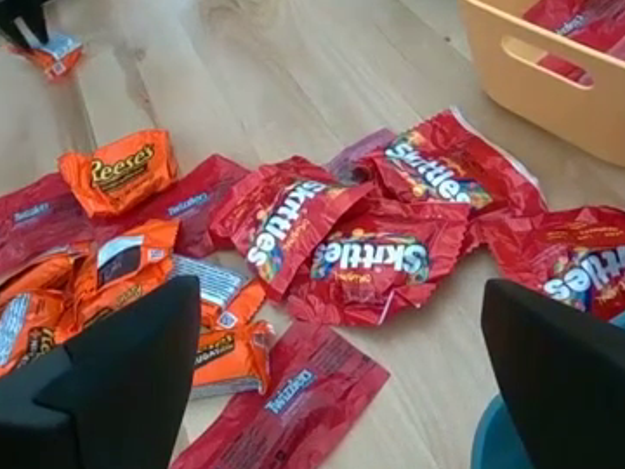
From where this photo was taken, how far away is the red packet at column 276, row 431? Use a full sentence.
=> By my estimate, the red packet at column 276, row 431 is 245 mm from the camera.
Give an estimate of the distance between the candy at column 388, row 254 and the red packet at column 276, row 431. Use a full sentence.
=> In the real scene, the candy at column 388, row 254 and the red packet at column 276, row 431 are separated by 93 mm, point to point.
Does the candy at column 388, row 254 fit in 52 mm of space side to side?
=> no
